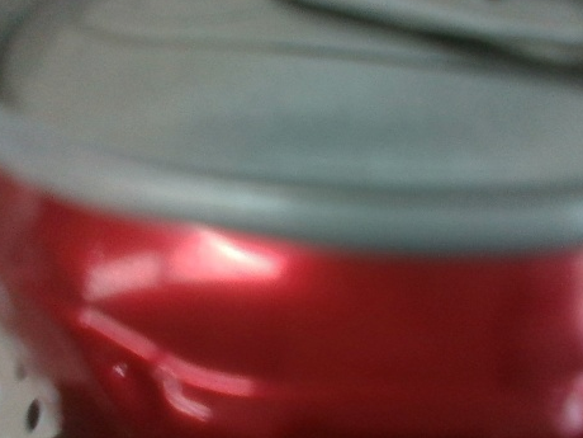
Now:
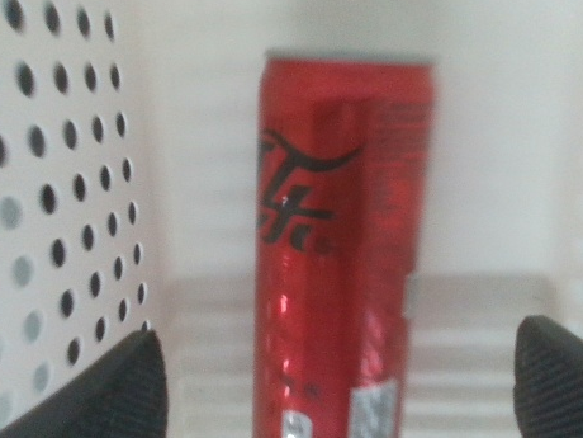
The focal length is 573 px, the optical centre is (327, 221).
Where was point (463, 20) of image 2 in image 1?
out of view
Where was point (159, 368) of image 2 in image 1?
on the gripper
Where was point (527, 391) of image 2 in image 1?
on the gripper
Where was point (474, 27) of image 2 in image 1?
out of view
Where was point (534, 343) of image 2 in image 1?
on the gripper
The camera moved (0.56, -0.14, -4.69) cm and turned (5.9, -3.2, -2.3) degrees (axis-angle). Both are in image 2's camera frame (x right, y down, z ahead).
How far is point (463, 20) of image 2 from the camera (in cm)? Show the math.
Match in image 1: out of view, so can't triangulate
Depth by eye ≈ 21.2 cm
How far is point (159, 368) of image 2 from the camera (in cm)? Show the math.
Match in image 1: it moves with the camera, so can't triangulate
Depth by eye ≈ 11.5 cm
